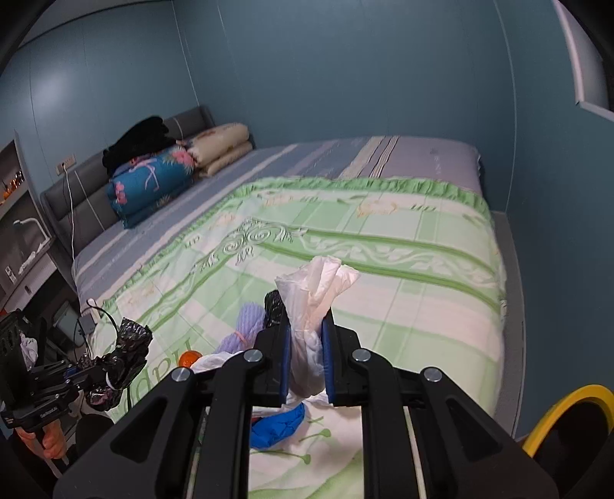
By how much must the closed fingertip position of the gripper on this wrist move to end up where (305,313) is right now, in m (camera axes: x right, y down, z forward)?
(-0.002, -0.008, -0.027)

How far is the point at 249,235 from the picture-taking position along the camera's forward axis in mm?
656

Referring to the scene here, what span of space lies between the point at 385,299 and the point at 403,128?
1349 mm

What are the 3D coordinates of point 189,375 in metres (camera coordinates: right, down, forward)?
(-0.039, 0.041, 0.062)

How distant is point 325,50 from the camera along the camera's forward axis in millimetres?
1154

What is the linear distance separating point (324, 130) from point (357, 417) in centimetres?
173.8

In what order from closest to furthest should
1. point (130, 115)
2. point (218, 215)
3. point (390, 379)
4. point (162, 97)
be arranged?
1. point (390, 379)
2. point (218, 215)
3. point (130, 115)
4. point (162, 97)

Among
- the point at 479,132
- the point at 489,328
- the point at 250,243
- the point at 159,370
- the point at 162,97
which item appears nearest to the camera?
the point at 489,328

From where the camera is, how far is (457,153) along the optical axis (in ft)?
3.034

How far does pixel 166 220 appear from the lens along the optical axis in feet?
3.683

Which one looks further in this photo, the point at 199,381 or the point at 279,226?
the point at 279,226

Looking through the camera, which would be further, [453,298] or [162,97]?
[162,97]

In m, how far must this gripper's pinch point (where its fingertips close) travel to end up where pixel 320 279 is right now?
0.032

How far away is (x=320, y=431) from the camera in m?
0.227

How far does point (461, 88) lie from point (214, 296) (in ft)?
5.135

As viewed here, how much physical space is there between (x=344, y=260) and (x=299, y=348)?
381 millimetres

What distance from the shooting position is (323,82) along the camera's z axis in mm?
1328

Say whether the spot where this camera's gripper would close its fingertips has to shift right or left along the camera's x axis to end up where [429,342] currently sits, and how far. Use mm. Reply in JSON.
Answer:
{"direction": "right", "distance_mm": 167}

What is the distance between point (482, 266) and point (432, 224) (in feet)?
0.498

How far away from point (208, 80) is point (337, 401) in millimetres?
2559

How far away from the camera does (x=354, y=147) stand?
1.282m

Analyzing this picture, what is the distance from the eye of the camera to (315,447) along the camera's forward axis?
210mm

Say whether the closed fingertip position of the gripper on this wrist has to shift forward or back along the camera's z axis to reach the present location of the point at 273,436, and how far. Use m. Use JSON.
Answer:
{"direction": "forward", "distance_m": 0.073}

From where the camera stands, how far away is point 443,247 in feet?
1.321

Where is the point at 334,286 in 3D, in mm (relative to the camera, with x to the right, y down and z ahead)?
(13, 17, 110)

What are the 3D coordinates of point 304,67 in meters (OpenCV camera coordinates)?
(-0.022, -1.288, 1.305)
